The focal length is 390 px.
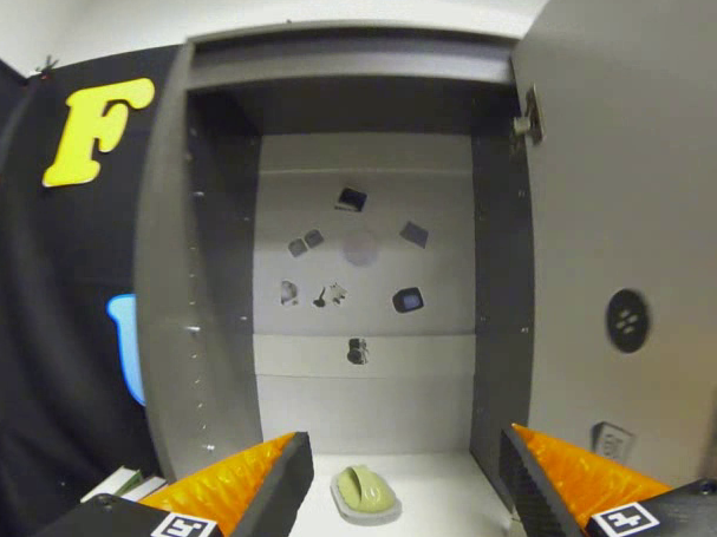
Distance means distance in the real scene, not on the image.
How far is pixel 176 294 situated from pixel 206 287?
0.067 metres

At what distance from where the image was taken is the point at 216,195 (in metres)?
0.473

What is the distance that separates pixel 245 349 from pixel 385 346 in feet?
0.706

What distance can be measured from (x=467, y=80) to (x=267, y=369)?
0.543 meters

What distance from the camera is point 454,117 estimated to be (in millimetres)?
489

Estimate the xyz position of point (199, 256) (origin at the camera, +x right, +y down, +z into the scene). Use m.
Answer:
(-0.189, -0.016, 0.431)

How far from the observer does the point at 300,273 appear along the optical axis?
1.972 ft

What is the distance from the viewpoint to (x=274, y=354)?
1.940 ft

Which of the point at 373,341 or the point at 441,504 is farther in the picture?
the point at 373,341

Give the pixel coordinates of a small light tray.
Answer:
(388, 515)

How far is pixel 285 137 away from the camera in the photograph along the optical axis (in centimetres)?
61.0

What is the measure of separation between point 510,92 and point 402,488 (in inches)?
24.19

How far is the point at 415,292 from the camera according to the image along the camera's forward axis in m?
0.591

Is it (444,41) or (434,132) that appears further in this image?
(434,132)

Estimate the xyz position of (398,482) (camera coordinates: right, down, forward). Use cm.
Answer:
(4.9, 36.1, 48.8)

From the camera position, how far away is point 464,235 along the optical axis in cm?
59.2

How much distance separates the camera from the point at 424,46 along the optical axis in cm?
35.6

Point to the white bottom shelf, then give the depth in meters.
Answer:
[455,512], 0.395 meters
